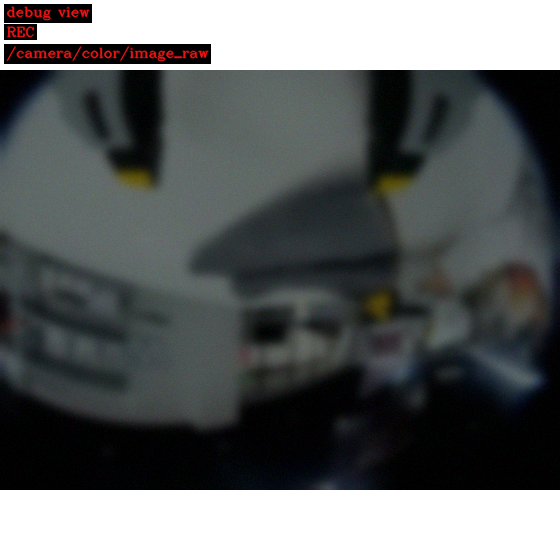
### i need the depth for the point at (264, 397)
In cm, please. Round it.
350

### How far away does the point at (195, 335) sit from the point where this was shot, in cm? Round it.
240

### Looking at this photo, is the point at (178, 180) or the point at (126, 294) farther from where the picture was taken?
point at (126, 294)

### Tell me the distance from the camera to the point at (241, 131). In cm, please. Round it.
11

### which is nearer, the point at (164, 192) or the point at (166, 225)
point at (164, 192)

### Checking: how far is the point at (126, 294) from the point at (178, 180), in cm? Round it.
195

